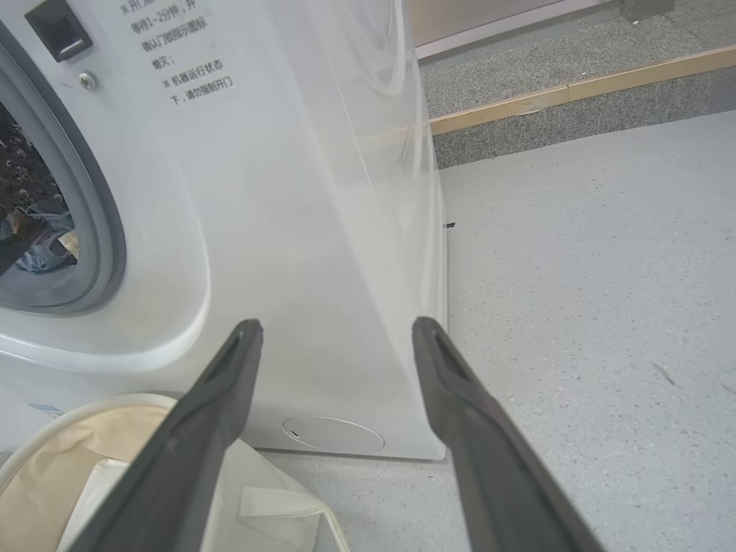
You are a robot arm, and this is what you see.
Order the surface at (720, 456) and the washing machine at (278, 229) by distance to the camera: which is closest? Use a full sentence.
Answer: Comparing how far the surface at (720, 456) and the washing machine at (278, 229) are from the camera, the nearer is the washing machine at (278, 229).
Give me the range from the camera to the surface at (103, 103). Give it in centimetres. Use a full sentence.
Answer: In this image, the depth of the surface at (103, 103) is roughly 16.9 cm.
Say whether the surface at (103, 290) sits closer to the lens than the surface at (513, 167) does. Answer yes or no.
Answer: Yes
